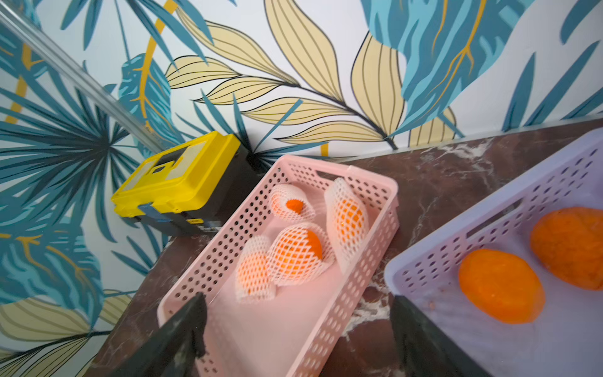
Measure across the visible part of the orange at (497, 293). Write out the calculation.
Physical size: about 5.9 cm
Opposite edges: (488, 314), (516, 256)
Size in the image = sqrt((516 - 488)^2 + (314 - 256)^2) = 64 px
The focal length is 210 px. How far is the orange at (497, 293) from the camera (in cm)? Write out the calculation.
Depth = focal length * physical size / size in the image = 210 * 5.9 / 64 = 19.4 cm
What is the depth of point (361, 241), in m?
0.281
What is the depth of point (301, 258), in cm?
30.2
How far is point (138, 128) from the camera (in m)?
0.640
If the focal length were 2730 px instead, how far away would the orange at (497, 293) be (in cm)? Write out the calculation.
Depth = focal length * physical size / size in the image = 2730 * 5.9 / 64 = 251.7 cm
